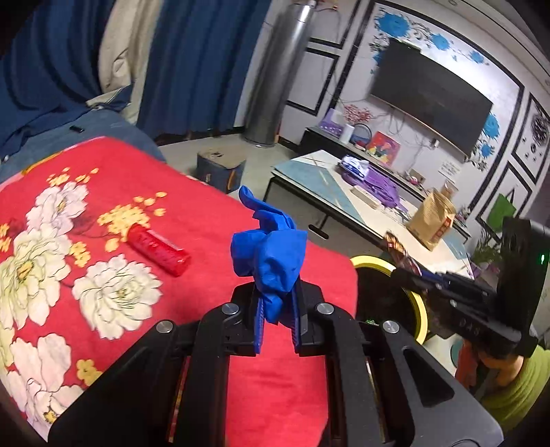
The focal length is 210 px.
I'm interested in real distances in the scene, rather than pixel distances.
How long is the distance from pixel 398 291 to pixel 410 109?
6.405ft

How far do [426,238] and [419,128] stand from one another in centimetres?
151.0

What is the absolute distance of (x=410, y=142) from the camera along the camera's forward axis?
1755 mm

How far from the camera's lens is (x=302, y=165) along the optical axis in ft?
3.54

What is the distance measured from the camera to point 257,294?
0.296 feet

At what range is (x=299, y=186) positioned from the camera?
2.911 ft

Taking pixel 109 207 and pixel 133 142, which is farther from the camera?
pixel 133 142

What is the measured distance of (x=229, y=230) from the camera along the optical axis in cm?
32.4

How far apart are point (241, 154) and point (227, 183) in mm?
248

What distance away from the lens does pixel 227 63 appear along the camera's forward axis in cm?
161.3

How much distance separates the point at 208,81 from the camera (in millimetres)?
1610

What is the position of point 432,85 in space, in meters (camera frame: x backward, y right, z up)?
(-1.315, 1.543, 1.309)

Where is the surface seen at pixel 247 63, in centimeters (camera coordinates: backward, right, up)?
(-173.1, -28.0, 159.6)

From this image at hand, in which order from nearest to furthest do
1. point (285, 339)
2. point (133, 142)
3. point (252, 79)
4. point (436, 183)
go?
point (285, 339)
point (133, 142)
point (436, 183)
point (252, 79)

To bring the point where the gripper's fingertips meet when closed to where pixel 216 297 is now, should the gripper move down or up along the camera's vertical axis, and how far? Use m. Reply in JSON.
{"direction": "down", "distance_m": 0.058}

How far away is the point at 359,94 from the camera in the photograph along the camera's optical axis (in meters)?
1.85

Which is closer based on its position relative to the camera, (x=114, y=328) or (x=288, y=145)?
(x=114, y=328)

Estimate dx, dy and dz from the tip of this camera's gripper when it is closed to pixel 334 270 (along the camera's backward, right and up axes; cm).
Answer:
(-19.8, 9.8, -4.9)

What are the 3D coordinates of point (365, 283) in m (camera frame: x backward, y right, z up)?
(-0.521, 0.247, -0.175)

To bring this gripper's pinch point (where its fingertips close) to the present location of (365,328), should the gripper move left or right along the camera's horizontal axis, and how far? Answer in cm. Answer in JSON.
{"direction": "right", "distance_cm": 3.6}

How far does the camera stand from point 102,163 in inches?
13.26

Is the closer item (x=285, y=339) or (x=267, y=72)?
(x=285, y=339)

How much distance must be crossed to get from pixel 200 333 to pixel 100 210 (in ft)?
1.07

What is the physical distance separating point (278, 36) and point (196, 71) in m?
1.00

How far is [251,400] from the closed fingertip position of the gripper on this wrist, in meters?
0.14

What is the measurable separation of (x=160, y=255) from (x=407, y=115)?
227.5 cm

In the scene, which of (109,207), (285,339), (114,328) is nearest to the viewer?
(114,328)
